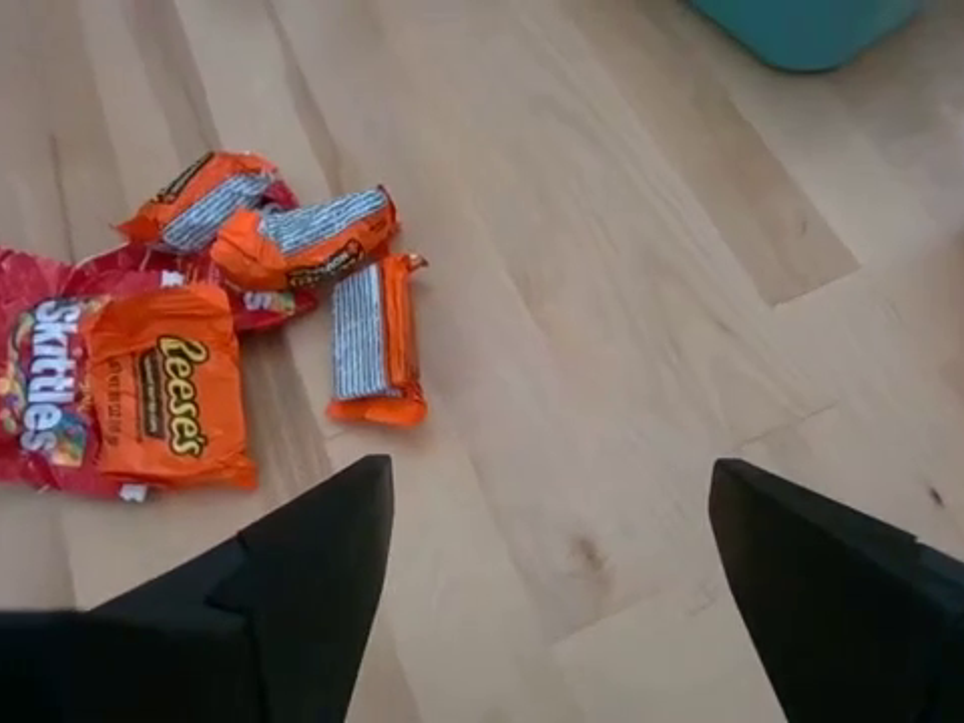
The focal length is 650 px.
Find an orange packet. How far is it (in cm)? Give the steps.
Position in the image: (374, 338)
Edges: (377, 264), (377, 422)
Apparent span = 422 − 264 = 158 px
Actual span ≈ 6.1 cm
Distance from the camera = focal length × actual span ÷ apparent span = 650 × 6.1 ÷ 158 = 25.1 cm
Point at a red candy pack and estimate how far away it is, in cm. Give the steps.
Position in the image: (7, 424)
Edges: (22, 481), (46, 259)
Apparent span = √((46 − 22)² + (481 − 259)²) = 223 px
Actual span ≈ 7.9 cm
Distance from the camera = focal length × actual span ÷ apparent span = 650 × 7.9 ÷ 223 = 23.0 cm
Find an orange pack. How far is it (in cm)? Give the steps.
Position in the image: (163, 378)
Edges: (153, 291), (179, 486)
Apparent span = √((179 − 153)² + (486 − 291)²) = 197 px
Actual span ≈ 6.8 cm
Distance from the camera = focal length × actual span ÷ apparent span = 650 × 6.8 ÷ 197 = 22.4 cm
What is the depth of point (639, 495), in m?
0.23
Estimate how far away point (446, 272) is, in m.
0.27
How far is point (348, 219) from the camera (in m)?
0.25
